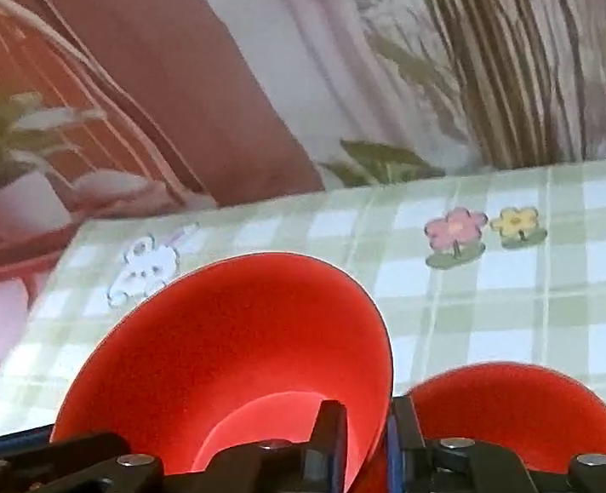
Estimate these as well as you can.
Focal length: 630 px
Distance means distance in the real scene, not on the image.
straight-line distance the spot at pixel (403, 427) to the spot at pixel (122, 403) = 11.0 centimetres
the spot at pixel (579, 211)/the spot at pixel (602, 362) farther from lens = The spot at pixel (579, 211)
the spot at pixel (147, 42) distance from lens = 45.4 centimetres
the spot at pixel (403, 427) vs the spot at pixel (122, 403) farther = The spot at pixel (122, 403)
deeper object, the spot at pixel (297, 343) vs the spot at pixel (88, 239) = The spot at pixel (88, 239)
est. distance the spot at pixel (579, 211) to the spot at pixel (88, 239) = 45.3 centimetres
